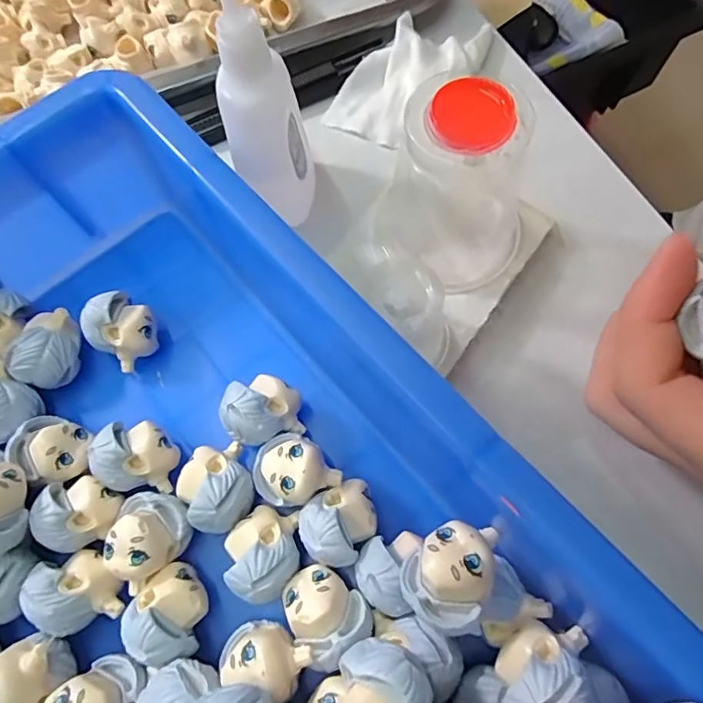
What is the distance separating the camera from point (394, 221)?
8.35 inches

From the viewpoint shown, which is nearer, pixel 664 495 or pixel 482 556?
pixel 482 556

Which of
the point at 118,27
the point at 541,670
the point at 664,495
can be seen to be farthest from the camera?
the point at 118,27

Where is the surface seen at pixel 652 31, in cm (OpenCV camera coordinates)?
(28.5, -30.2, 48.1)

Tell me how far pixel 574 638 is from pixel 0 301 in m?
0.223

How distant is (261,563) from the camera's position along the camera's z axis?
0.152 metres

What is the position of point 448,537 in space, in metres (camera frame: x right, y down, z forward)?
(0.026, 0.050, 0.136)

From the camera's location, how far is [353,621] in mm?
151

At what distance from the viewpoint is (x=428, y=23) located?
273mm

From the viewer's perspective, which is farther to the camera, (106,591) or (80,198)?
(80,198)

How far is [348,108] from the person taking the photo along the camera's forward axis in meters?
0.250

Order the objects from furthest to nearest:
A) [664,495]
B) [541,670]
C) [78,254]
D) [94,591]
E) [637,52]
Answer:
[637,52], [78,254], [664,495], [94,591], [541,670]

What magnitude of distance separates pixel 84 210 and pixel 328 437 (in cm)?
13.5

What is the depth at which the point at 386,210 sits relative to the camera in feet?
0.703

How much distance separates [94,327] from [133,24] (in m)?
0.175

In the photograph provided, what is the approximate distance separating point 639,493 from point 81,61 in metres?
0.314

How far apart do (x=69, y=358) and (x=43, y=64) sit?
0.547ft

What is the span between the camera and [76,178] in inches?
7.67

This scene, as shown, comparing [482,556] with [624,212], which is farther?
[624,212]

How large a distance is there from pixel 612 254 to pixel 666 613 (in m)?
0.149

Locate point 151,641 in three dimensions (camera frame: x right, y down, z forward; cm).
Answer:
(-5.7, 8.3, 14.6)

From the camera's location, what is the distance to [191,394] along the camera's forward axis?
0.646 ft

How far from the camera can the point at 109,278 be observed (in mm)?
220
